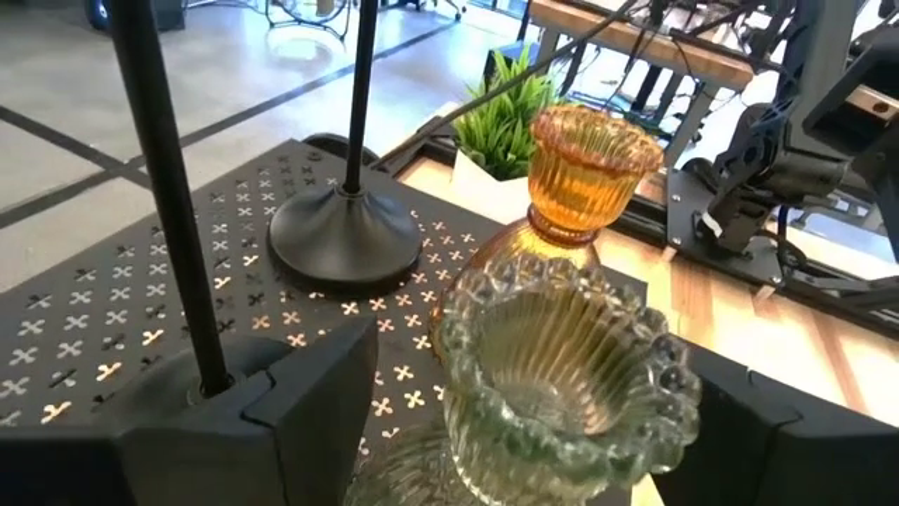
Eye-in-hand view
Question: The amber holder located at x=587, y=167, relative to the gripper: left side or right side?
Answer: Right.

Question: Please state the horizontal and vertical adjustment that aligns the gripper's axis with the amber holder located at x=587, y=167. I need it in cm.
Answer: Right: 2.6 cm, up: 3.6 cm.

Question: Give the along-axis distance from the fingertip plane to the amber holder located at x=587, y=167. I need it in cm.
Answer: About 2.8 cm.

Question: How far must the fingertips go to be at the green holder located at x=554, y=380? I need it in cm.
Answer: About 3.2 cm.

